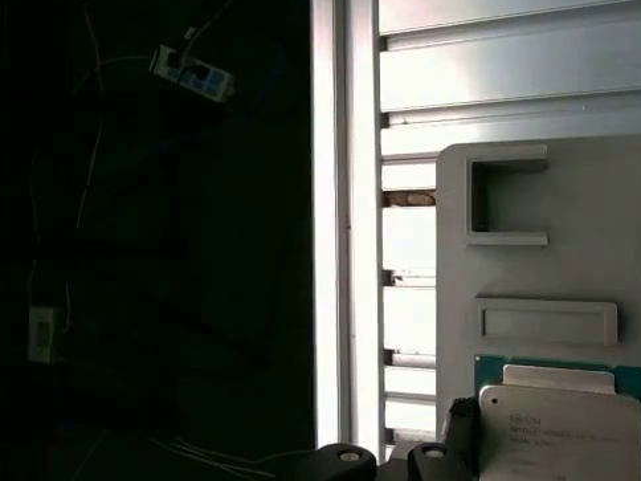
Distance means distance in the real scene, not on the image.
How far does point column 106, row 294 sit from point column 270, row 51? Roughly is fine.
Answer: approx. 70 centimeters
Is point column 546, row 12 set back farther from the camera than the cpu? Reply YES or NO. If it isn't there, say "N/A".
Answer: YES
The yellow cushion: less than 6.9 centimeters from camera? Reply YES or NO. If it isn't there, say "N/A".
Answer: N/A
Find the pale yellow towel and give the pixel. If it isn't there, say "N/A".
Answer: N/A
